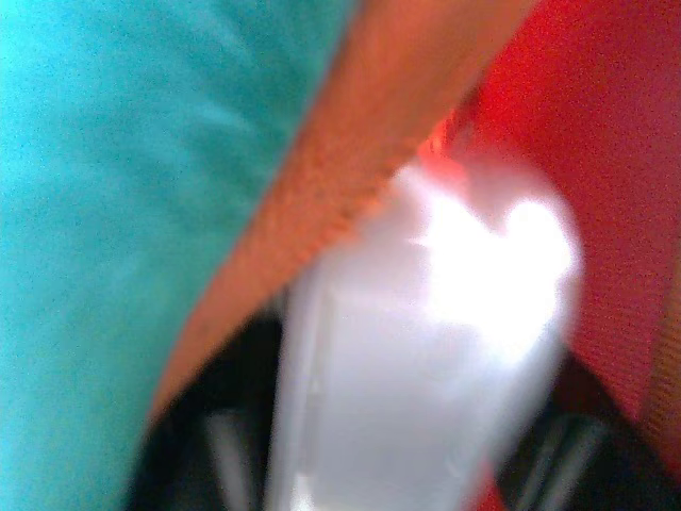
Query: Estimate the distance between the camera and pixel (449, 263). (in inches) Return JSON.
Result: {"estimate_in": 2.3}
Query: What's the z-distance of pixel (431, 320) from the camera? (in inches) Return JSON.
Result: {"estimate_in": 2.4}
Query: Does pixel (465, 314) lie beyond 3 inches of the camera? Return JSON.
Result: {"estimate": false}
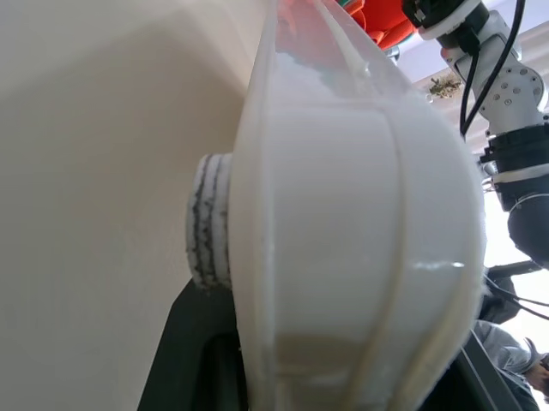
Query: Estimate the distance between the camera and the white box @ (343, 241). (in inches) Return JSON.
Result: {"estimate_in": 2.4}
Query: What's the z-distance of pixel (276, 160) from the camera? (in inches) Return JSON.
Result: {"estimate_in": 2.4}
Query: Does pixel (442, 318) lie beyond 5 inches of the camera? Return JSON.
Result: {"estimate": false}
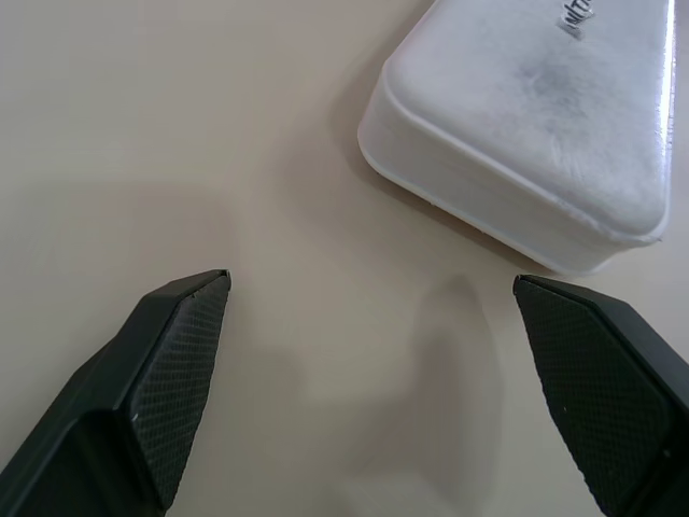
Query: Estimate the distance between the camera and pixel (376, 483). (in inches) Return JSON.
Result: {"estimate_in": 3.8}
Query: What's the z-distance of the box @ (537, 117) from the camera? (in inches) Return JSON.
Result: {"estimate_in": 4.2}
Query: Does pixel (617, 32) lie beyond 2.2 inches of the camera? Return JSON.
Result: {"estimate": true}
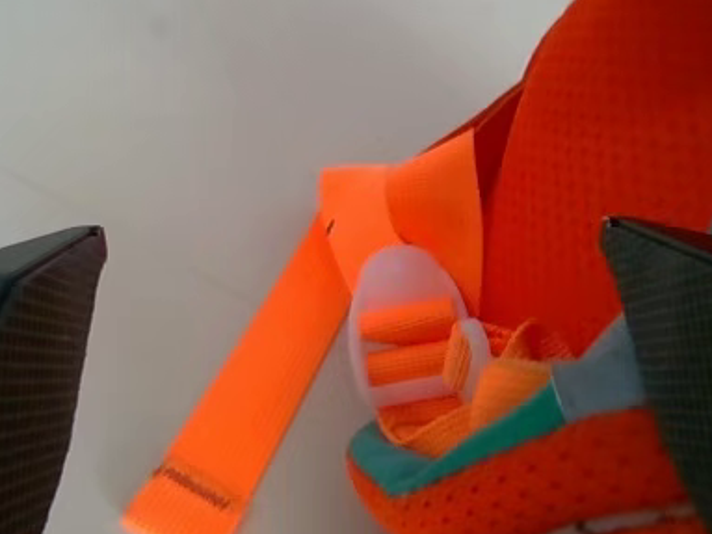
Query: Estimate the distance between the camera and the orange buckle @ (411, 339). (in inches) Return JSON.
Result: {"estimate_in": 7.2}
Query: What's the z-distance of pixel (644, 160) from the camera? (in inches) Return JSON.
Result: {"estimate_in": 5.2}
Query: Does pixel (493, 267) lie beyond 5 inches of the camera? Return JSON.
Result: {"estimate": true}
